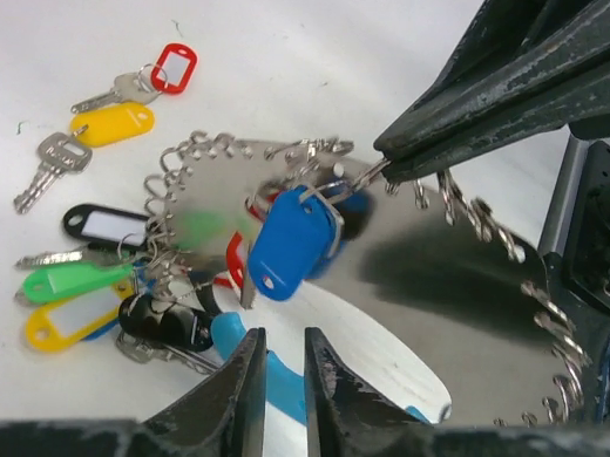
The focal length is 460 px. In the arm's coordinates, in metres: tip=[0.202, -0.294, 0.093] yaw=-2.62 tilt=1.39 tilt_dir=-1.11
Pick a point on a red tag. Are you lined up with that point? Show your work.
Red tag: at (175, 65)
Spot straight below the gripper: (229, 398)
Offset right in the picture ≈ -0.051 m
Offset up in the picture ≈ 0.212 m
Picture right, in the arm's axes = (cos(yaw), sin(yaw)) = (cos(-2.62), sin(-2.62)) = (-0.867, -0.498)
Picture up, in the arm's axes = (-sin(yaw), cos(yaw)) = (0.498, -0.867)
Move = offset right × picture right + offset up × picture up = -0.051 × (-0.867, -0.498) + 0.212 × (0.498, -0.867) = (0.150, -0.158) m
Target = tip + move = (0.202, -0.294) + (0.150, -0.158) = (0.352, -0.452) m
Distance to move = √(0.150² + (-0.158)²) = 0.218 m
Lined up (within 0.02 m)? 0.218 ≥ 0.02, so no
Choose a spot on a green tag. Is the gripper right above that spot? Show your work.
Green tag: at (53, 284)
Spot straight below the gripper: (229, 398)
Offset right in the picture ≈ -0.086 m
Offset up in the picture ≈ 0.043 m
Picture right, in the arm's axes = (cos(yaw), sin(yaw)) = (cos(-2.62), sin(-2.62)) = (-0.867, -0.498)
Picture up, in the arm's axes = (-sin(yaw), cos(yaw)) = (0.498, -0.867)
Move = offset right × picture right + offset up × picture up = -0.086 × (-0.867, -0.498) + 0.043 × (0.498, -0.867) = (0.096, 0.006) m
Target = tip + move = (0.202, -0.294) + (0.096, 0.006) = (0.298, -0.288) m
Distance to move = √(0.096² + 0.006²) = 0.096 m
Lined up (within 0.02 m)? 0.096 ≥ 0.02, so no
